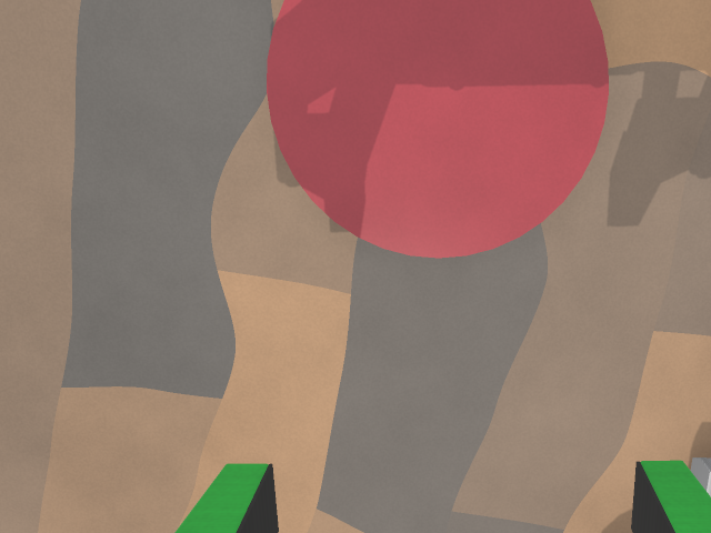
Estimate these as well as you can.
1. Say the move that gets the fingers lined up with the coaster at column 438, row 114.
Left 0.2 inches, up 2.6 inches.
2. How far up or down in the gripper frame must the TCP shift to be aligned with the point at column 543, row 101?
Up 2.8 inches.
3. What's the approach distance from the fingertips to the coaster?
3.0 inches.
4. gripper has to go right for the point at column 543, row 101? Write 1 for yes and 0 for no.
1
